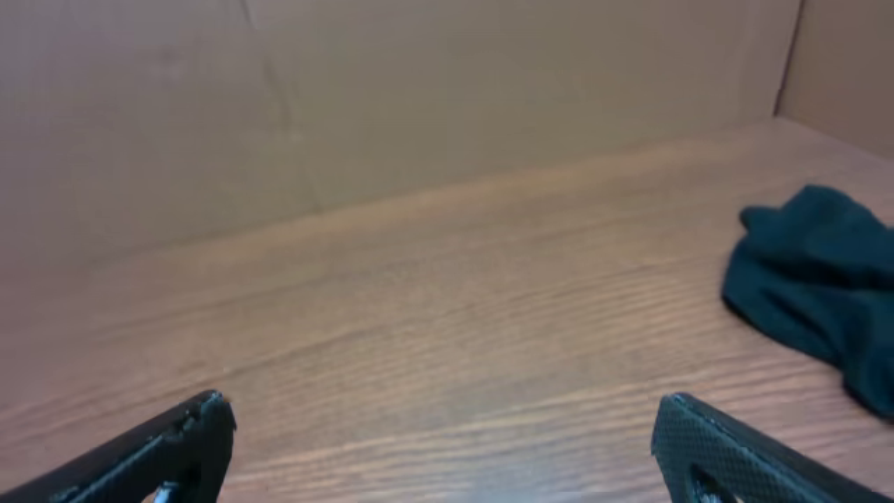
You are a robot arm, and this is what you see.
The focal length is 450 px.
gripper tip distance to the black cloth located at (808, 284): 40 cm
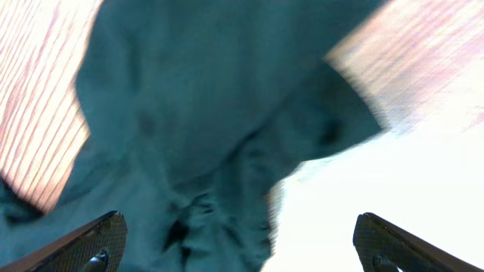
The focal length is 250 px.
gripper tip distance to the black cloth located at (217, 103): 11 cm
